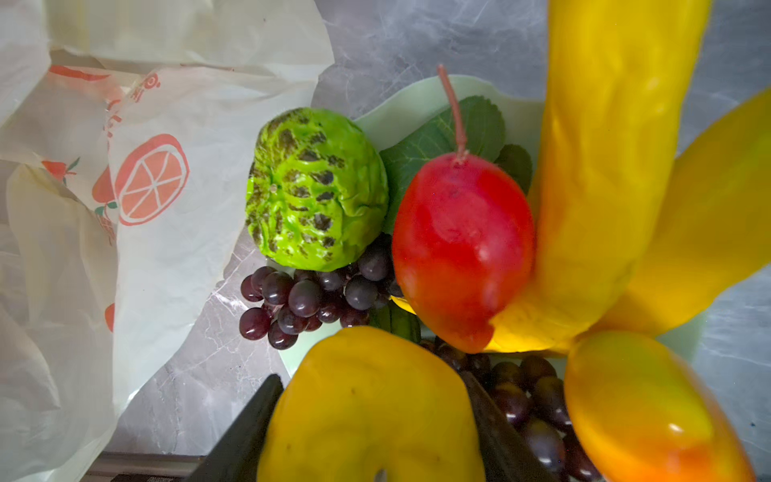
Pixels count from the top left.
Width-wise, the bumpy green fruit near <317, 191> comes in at 7 cm.
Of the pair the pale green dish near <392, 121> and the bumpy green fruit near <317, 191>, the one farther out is the pale green dish.
